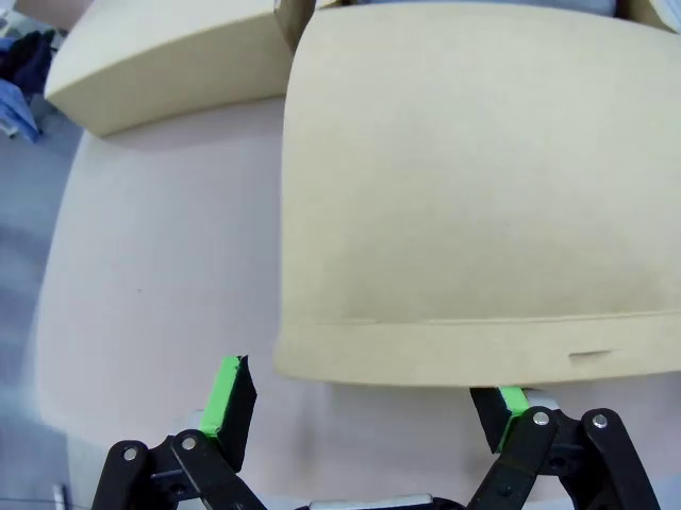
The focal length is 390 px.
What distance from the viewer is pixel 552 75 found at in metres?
0.152

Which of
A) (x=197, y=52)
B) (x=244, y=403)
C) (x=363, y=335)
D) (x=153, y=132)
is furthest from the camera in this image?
(x=153, y=132)

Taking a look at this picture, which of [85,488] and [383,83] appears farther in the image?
[85,488]

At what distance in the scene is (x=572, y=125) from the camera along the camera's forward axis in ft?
0.475

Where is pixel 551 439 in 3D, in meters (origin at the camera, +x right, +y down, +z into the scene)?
(0.055, 0.046, 0.082)

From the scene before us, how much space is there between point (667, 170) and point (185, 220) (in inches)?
12.12

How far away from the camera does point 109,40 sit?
240 millimetres

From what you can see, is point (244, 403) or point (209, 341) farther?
point (209, 341)

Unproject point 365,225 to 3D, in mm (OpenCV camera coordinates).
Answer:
(11, -15, 167)

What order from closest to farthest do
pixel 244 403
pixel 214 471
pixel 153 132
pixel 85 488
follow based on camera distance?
pixel 214 471, pixel 244 403, pixel 153 132, pixel 85 488

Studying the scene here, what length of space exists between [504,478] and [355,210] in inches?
4.85

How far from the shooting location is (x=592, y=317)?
0.137 metres

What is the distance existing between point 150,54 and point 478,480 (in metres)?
0.355

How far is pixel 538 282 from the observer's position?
0.473 ft

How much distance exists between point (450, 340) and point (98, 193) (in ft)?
1.090

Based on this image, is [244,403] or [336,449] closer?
[244,403]

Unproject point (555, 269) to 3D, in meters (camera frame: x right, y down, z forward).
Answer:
(0.088, 0.004, 0.142)

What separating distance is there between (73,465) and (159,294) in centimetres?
150.0

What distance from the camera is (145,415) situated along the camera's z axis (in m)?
0.245

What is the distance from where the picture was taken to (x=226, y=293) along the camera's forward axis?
0.255 m

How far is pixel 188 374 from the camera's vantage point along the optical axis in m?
0.246

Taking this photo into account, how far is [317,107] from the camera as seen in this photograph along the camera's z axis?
6.87 inches

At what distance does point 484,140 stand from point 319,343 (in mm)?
116
